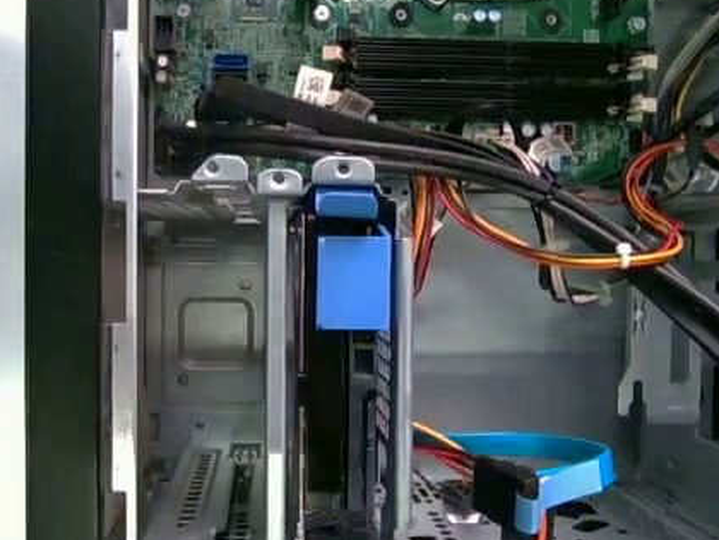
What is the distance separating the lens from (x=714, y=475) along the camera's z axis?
30.2 centimetres

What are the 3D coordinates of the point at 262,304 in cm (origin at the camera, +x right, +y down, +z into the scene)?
(-4.9, 1.7, 33.9)

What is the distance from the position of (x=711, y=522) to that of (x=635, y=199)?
14.3 cm

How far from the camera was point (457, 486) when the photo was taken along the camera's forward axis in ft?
1.063

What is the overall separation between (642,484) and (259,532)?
219mm

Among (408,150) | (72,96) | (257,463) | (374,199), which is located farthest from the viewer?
(257,463)

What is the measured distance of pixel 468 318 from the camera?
0.357m

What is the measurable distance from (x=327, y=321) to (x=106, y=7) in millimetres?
101

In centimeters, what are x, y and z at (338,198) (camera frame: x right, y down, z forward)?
(-0.6, -1.9, 18.3)

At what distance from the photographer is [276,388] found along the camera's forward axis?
7.50 inches

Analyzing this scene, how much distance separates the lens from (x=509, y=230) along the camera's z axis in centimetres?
35.8

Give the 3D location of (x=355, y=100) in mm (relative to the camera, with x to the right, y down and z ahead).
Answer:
(-2, -67, 269)

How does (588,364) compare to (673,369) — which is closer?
(673,369)

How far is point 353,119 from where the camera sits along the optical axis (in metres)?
0.259

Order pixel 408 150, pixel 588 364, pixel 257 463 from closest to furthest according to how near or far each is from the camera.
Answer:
1. pixel 408 150
2. pixel 257 463
3. pixel 588 364

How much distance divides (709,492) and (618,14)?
0.745 ft

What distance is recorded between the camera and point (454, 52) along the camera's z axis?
331mm

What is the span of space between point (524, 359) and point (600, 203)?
0.088 metres

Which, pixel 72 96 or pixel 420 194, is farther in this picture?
pixel 420 194

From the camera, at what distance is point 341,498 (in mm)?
193

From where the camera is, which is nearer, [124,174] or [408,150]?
[124,174]

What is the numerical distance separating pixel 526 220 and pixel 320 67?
0.428 feet

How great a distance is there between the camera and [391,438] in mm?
204
